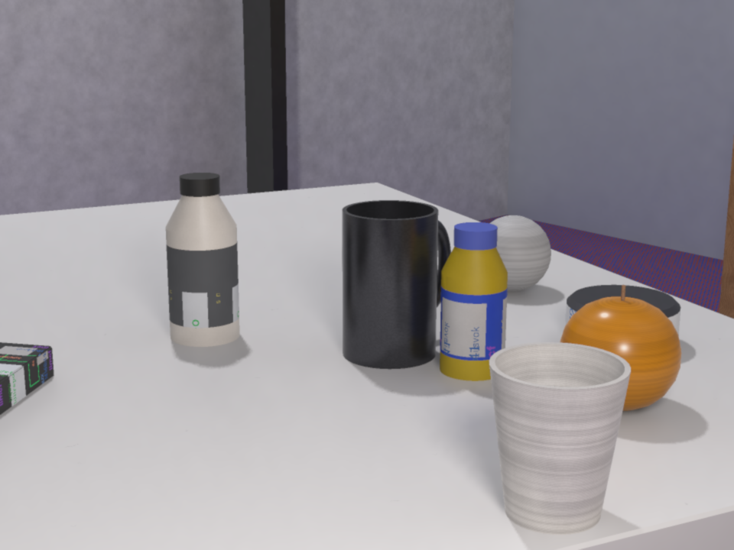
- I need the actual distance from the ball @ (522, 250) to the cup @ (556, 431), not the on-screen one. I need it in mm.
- approx. 435mm
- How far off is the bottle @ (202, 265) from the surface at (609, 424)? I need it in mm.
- approx. 384mm
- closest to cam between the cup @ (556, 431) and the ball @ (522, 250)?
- the cup
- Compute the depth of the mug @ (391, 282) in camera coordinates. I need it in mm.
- approx. 825mm
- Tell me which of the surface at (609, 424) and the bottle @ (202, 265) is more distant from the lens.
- the bottle @ (202, 265)
